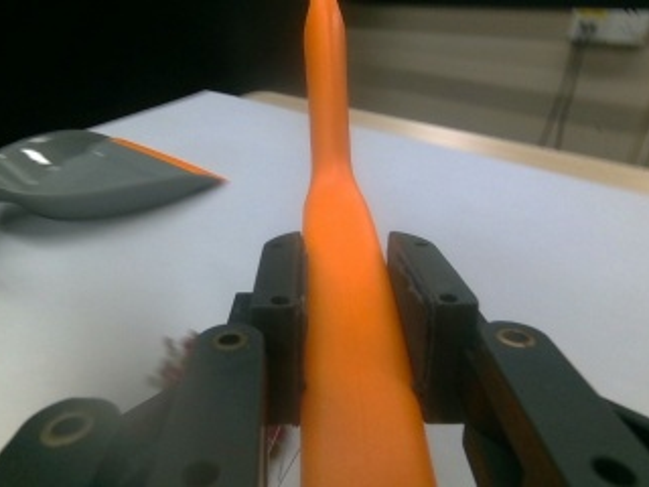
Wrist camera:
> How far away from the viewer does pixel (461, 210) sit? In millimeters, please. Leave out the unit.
324
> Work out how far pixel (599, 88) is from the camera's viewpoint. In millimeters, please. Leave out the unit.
1226
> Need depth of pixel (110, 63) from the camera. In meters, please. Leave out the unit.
0.795
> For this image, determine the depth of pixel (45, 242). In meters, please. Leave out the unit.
0.303
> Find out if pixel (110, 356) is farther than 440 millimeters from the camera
no
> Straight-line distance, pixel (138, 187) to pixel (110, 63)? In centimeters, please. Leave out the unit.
61.5
